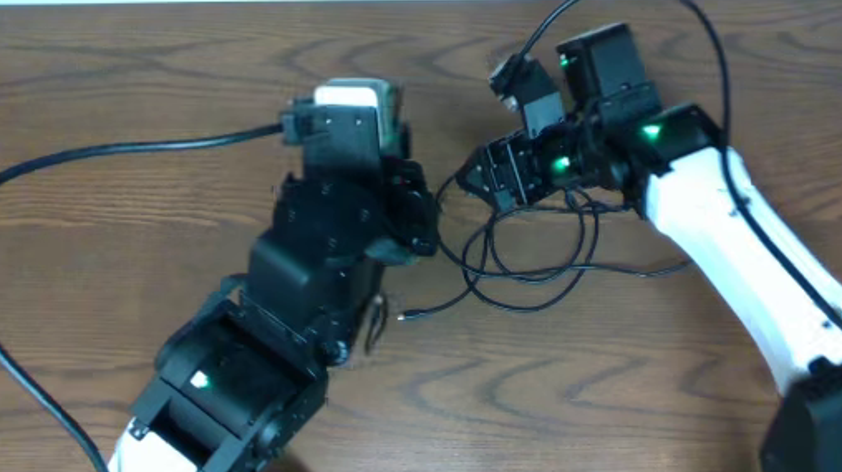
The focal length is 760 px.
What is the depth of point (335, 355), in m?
0.461
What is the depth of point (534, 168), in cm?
70.4
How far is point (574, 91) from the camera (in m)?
0.636
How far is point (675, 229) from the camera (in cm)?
55.1
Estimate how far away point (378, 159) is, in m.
0.506
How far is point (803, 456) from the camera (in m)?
0.451
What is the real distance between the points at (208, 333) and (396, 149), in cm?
18.1
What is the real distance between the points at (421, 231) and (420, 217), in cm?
1.3
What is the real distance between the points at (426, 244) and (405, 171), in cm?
5.6
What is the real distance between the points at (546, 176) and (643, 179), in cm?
15.6
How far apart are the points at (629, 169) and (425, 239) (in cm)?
16.9
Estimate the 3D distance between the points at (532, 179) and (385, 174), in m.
0.245
